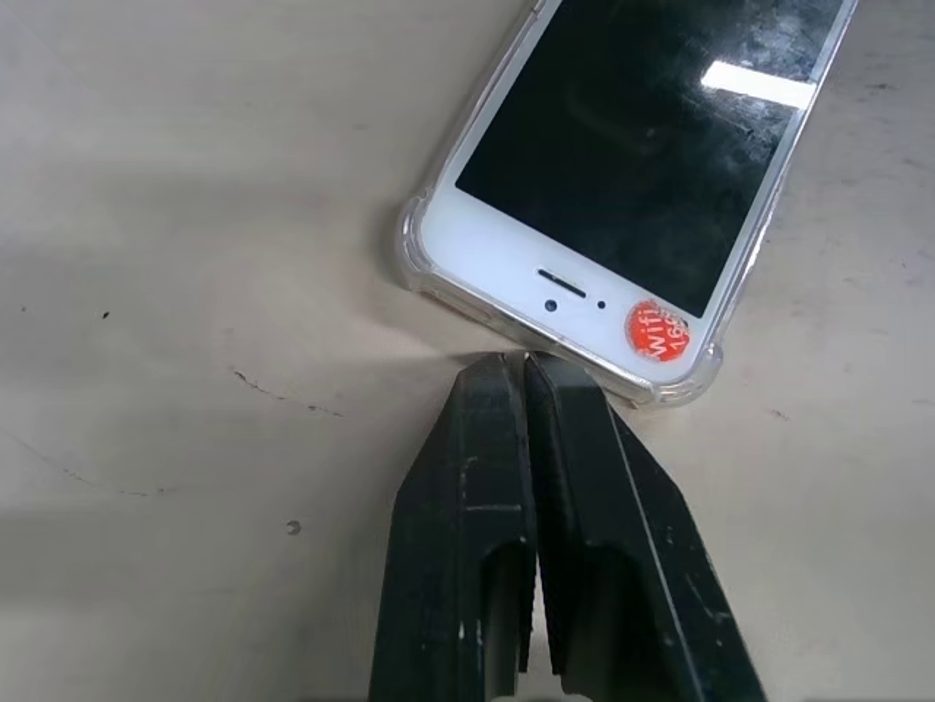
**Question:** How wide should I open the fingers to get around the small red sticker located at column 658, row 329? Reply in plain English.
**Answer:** A gripper closing on the small red sticker located at column 658, row 329 needs an opening of about 1 cm.

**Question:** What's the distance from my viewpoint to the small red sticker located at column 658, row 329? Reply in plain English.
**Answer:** From the lens, the small red sticker located at column 658, row 329 is about 10 cm away.

